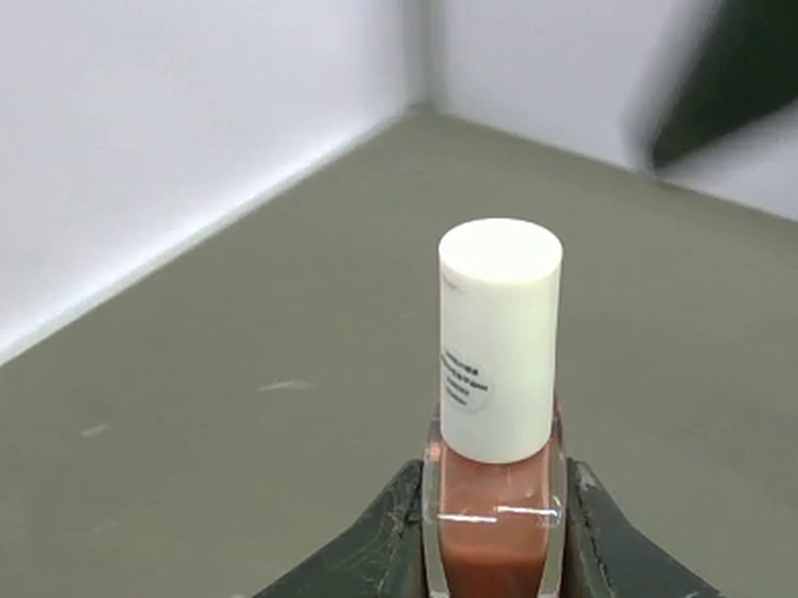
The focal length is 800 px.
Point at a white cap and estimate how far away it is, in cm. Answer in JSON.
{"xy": [503, 264], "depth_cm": 9.5}
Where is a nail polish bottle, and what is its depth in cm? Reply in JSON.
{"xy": [496, 464], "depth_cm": 11.0}
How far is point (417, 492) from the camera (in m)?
0.127
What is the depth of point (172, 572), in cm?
47.9
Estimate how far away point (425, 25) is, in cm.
91.0
